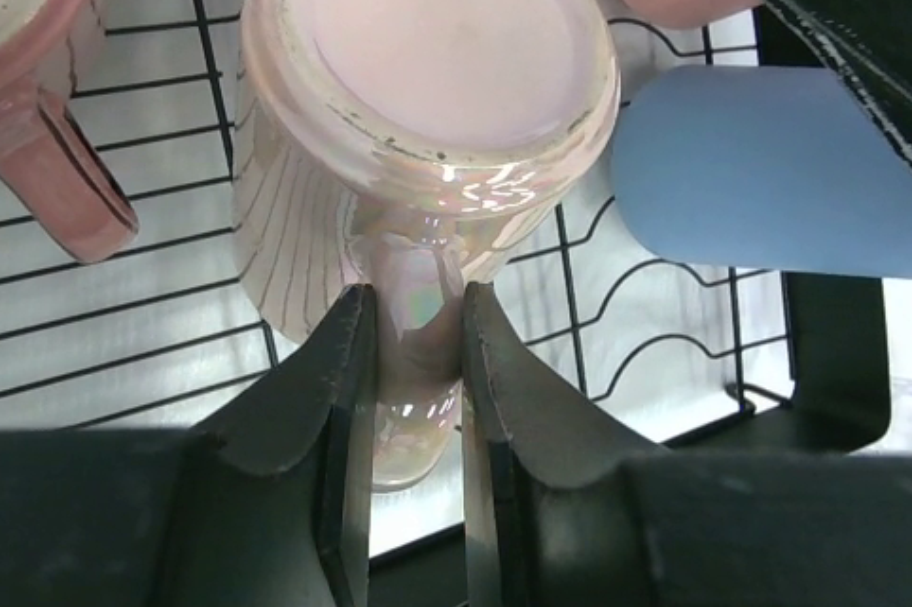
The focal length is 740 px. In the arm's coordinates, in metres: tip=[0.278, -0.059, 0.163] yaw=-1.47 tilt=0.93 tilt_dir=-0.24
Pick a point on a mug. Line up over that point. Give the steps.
Mug: pixel (430, 70)
Where the gripper would land: (417, 304)
Gap right in the image ≈ 0.004 m
Gap up in the image ≈ 0.047 m
Image right, in the arm's axes = (cos(yaw), sin(yaw)) = (cos(-1.47), sin(-1.47)) = (0.101, -0.995)
Image up, in the arm's axes = (-sin(yaw), cos(yaw)) = (0.995, 0.101)
Move = gap right × image right + gap up × image up = 0.004 × (0.101, -0.995) + 0.047 × (0.995, 0.101) = (0.047, 0.001) m
New position = tip + move = (0.278, -0.059) + (0.047, 0.001) = (0.325, -0.058) m
Distance to move = √(0.047² + 0.001²) = 0.047 m
Lined up before moving (within 0.02 m)? 0.047 ≥ 0.02, so no
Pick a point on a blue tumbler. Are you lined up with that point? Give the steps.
Blue tumbler: pixel (746, 165)
Where the gripper would land: (417, 304)
Gap right in the image ≈ 0.148 m
Gap up in the image ≈ 0.032 m
Image right, in the arm's axes = (cos(yaw), sin(yaw)) = (cos(-1.47), sin(-1.47)) = (0.101, -0.995)
Image up, in the arm's axes = (-sin(yaw), cos(yaw)) = (0.995, 0.101)
Move = gap right × image right + gap up × image up = 0.148 × (0.101, -0.995) + 0.032 × (0.995, 0.101) = (0.047, -0.144) m
New position = tip + move = (0.278, -0.059) + (0.047, -0.144) = (0.325, -0.203) m
Distance to move = √(0.047² + (-0.144)²) = 0.151 m
Lined up (within 0.02 m)? 0.151 ≥ 0.02, so no
